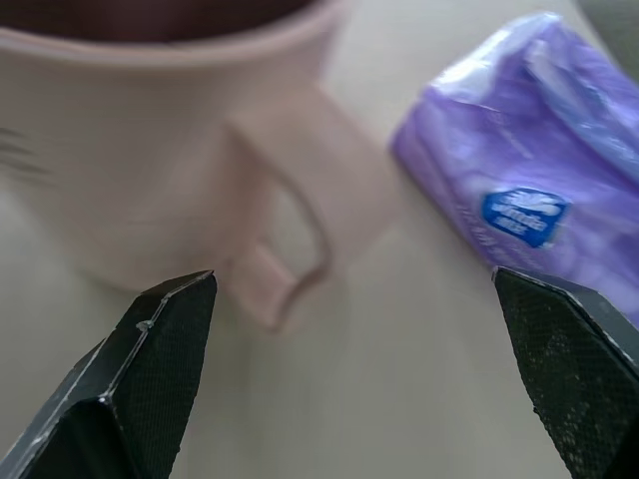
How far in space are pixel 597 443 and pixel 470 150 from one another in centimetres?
11.9

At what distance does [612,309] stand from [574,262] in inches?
3.45

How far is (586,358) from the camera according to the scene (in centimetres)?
6.7

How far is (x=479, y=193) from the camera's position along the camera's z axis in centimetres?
15.3

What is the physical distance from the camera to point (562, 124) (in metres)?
0.16

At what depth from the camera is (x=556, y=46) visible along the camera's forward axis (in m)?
0.17

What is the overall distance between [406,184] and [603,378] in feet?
0.38

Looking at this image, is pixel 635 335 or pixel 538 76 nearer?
pixel 635 335

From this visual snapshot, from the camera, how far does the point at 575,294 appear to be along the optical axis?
0.236 feet

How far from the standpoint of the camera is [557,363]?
0.244 ft

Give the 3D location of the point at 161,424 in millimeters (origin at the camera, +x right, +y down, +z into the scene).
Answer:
(-26, 31, 66)

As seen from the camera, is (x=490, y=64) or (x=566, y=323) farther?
(x=490, y=64)

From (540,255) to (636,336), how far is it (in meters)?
0.09

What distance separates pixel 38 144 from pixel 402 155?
0.448ft

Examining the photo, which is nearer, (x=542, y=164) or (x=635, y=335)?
(x=635, y=335)

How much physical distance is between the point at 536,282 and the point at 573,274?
76mm

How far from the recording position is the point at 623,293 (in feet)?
0.47

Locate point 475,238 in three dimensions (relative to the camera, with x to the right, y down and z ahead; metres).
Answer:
(0.066, -0.001, 0.160)

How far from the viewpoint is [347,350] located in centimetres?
12.4

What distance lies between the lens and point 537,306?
80mm

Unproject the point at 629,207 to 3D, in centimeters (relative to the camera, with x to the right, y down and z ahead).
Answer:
(12.0, -1.2, 14.8)
